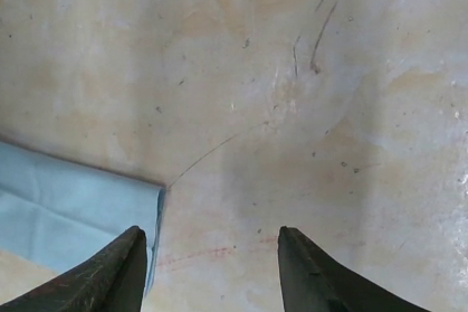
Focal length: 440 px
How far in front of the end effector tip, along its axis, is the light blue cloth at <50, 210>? Approximately 2.2 inches.
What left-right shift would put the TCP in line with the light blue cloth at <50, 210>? For the light blue cloth at <50, 210>: 3.5 inches to the left.
